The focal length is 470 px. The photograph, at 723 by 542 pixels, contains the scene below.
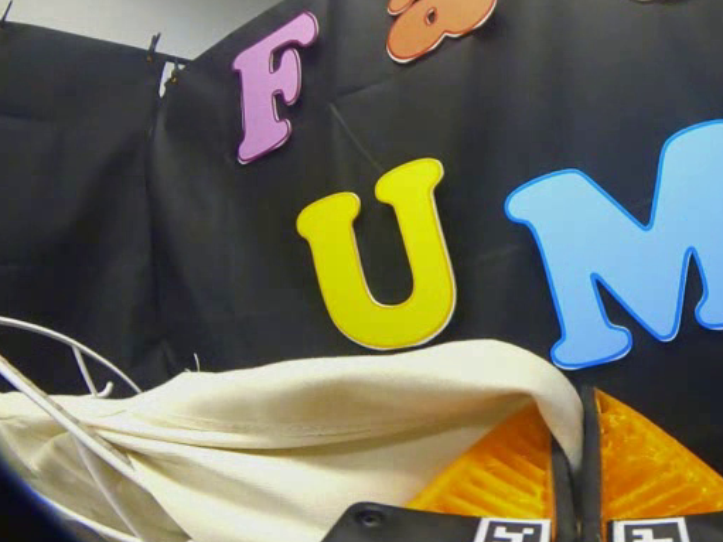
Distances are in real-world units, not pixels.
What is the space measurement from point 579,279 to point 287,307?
549 mm

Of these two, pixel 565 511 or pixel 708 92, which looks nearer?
pixel 565 511

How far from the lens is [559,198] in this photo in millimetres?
543

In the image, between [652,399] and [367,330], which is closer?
[652,399]

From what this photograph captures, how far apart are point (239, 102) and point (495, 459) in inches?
41.67

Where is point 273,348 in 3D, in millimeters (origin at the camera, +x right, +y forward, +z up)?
(-189, 897, -175)

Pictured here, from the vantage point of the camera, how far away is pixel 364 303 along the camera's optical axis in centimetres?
76.3

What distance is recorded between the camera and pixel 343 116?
2.634 feet

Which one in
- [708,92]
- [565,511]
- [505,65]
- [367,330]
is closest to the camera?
[565,511]

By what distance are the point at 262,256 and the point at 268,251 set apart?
0.068 feet

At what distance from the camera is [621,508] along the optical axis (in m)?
0.076

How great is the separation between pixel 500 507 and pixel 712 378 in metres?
0.534

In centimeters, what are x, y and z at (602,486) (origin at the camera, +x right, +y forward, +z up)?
(4.8, 8.6, -6.1)

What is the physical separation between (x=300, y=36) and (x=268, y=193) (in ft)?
1.265

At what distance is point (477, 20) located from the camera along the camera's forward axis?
0.634 meters

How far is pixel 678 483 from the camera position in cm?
7.7

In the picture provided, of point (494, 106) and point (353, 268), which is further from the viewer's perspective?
point (353, 268)

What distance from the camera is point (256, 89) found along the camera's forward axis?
95.3 centimetres

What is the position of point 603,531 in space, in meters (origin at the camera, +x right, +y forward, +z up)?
(0.038, 0.069, -0.063)

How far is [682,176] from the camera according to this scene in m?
0.435

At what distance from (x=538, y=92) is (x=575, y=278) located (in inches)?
12.26

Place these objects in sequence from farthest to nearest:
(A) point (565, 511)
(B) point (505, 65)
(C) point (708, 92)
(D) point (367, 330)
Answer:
1. (D) point (367, 330)
2. (B) point (505, 65)
3. (C) point (708, 92)
4. (A) point (565, 511)

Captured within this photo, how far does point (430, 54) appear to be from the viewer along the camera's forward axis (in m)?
0.692
